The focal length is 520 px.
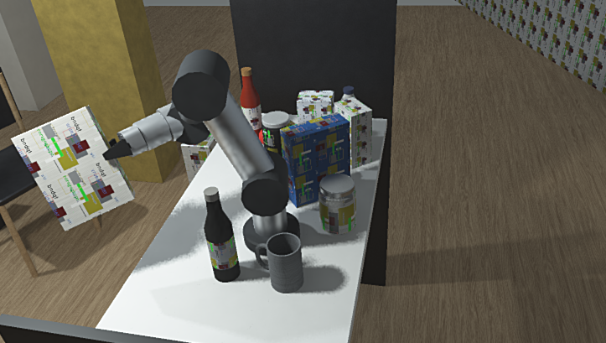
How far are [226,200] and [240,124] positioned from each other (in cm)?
39.1

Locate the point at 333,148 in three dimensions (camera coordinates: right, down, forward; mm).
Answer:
(76, -59, 1313)

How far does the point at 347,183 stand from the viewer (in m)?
1.221

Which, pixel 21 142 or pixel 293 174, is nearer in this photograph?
pixel 21 142

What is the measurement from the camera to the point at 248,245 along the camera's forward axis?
1.226 m

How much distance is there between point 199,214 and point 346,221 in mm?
393

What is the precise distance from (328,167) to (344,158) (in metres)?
0.048

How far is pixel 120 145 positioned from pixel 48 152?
0.143 metres

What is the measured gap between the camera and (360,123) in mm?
1423

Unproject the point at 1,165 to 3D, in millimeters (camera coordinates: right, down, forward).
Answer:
(-1435, -28, 2461)

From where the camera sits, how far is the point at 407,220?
2.655 meters

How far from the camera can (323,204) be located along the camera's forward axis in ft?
4.011

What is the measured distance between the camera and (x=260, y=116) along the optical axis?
1.626m

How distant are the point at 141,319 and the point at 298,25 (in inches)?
41.63

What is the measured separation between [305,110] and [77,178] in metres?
0.653

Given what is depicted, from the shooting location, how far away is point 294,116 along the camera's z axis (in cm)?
177.2

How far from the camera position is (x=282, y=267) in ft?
3.524

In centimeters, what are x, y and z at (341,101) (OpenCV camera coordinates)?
(10.8, -19.8, 147.4)

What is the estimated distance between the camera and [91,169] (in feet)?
3.544
